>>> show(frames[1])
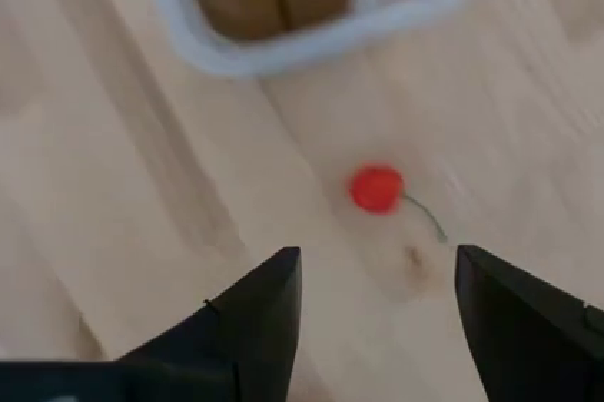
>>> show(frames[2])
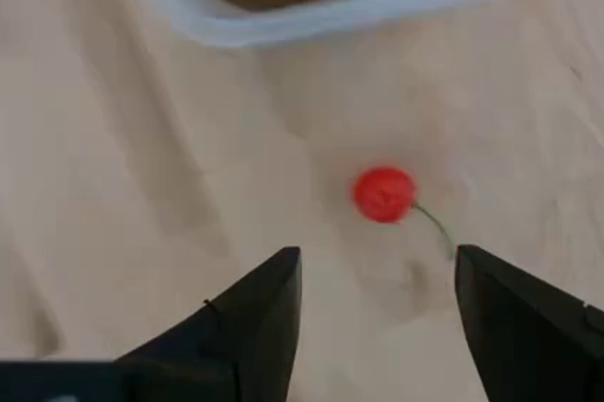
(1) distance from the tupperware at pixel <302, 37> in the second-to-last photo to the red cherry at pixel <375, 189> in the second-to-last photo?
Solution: That's roughly 8.1cm.
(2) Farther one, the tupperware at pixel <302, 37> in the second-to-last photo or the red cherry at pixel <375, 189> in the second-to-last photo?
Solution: The red cherry, I'd say.
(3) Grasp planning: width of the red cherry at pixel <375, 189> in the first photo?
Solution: 2.6cm wide.
